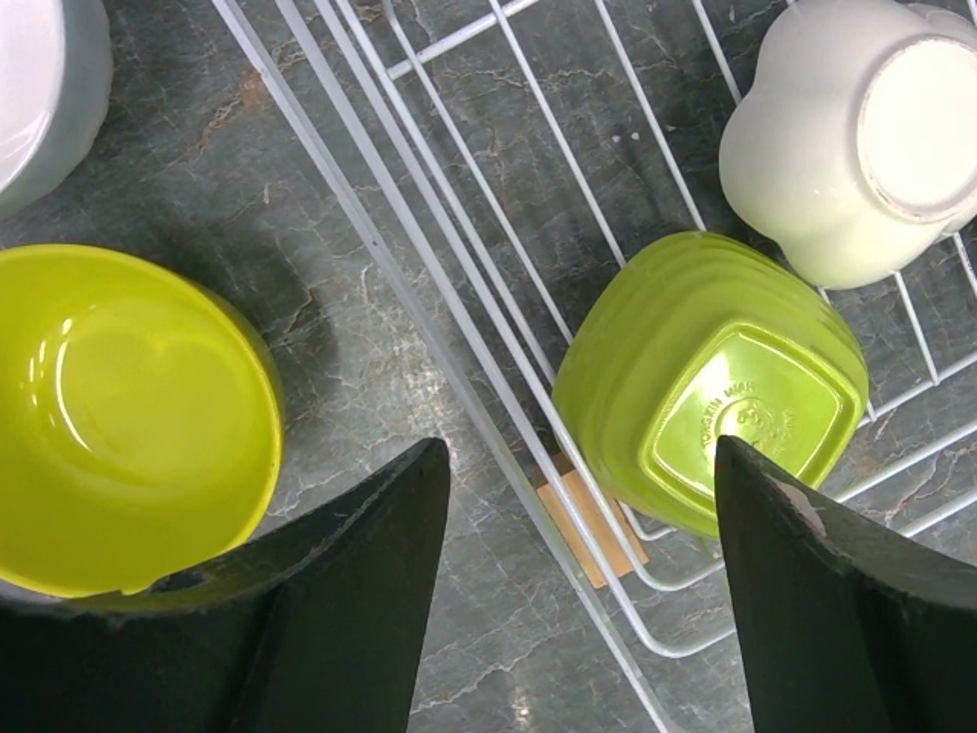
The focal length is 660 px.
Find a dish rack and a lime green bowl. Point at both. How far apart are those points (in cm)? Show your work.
Dish rack: pixel (373, 90), depth ≈ 23.3 cm
Lime green bowl: pixel (713, 351), depth ≈ 19.1 cm
Offset across the image ≈ 14.6 cm
Depth offset = 23.3 − 19.1 = 4.2 cm
Total distance = √(offset across the image² + depth offset²) = √(14.6² + 4.2²) = 15.2 cm
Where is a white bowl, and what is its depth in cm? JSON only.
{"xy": [22, 64], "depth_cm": 21.3}
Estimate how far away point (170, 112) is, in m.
0.227
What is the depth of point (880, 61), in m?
0.188
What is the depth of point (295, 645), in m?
0.071
